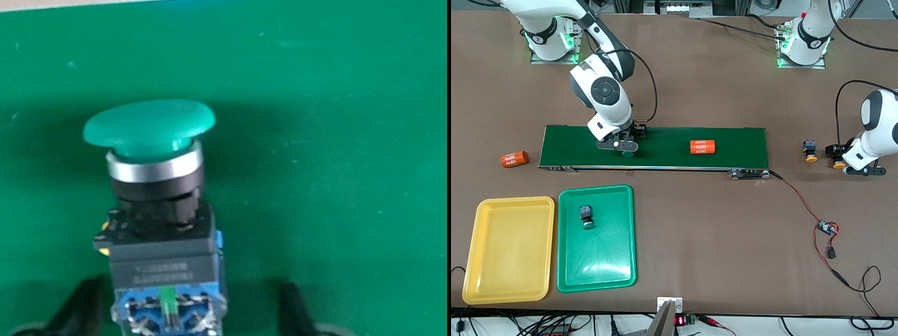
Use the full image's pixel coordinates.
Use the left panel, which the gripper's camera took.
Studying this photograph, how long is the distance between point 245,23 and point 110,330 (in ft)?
0.40

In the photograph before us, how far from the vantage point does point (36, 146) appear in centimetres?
13.1

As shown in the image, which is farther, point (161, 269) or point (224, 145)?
point (224, 145)

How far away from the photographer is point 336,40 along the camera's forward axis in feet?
0.41

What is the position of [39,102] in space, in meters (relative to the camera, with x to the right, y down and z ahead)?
(-0.061, -0.022, 0.127)

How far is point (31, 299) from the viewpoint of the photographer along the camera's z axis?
14.6cm

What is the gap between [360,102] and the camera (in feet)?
0.43

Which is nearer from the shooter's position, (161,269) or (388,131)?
(161,269)

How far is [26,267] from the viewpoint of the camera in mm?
142

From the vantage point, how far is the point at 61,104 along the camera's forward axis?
0.13m

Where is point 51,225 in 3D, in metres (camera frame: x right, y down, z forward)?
(-0.061, 0.020, 0.138)

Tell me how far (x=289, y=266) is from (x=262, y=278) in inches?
0.44

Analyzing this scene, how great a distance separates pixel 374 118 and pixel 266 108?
38 millimetres

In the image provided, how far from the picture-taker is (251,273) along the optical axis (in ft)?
0.48

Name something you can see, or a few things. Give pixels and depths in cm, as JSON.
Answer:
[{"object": "green button", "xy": [161, 216], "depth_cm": 11.2}]

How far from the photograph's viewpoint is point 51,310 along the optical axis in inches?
5.80

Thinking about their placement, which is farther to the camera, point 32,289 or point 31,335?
point 32,289

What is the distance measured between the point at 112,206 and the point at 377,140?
96 mm
